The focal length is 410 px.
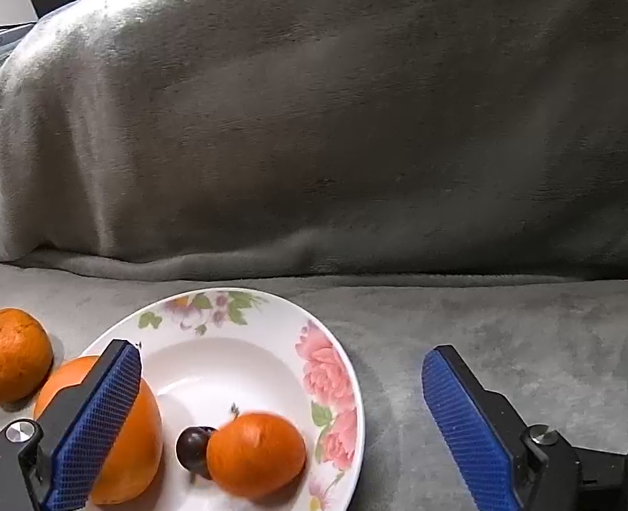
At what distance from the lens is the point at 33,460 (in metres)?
0.062

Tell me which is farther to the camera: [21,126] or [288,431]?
[21,126]

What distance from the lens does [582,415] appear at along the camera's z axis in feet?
0.495

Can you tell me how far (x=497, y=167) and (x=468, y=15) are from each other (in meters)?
0.075

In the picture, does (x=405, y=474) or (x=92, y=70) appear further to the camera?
(x=92, y=70)

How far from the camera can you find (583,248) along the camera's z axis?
0.646ft

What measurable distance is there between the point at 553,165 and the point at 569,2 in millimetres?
79

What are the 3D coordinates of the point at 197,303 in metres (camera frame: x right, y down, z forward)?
(-0.067, 0.028, 0.231)

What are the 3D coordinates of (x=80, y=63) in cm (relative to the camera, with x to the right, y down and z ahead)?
(-13.9, -11.5, 20.0)

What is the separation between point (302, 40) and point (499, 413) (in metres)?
0.165

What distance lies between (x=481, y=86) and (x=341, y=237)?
4.89 inches

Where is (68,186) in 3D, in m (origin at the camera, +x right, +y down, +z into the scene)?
(-0.197, -0.055, 0.289)

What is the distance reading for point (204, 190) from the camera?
0.795 feet

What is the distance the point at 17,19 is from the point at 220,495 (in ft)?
2.404

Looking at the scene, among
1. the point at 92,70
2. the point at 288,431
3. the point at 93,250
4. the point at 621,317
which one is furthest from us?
the point at 93,250

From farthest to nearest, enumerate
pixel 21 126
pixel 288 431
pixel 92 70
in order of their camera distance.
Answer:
1. pixel 21 126
2. pixel 92 70
3. pixel 288 431

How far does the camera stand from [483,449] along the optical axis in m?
0.079

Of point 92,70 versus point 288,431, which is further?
point 92,70

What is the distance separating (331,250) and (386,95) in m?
0.110

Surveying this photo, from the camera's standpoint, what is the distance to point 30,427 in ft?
0.218

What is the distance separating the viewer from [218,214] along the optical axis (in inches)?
10.17

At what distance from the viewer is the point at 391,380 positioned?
0.198 meters

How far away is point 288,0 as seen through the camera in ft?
0.518
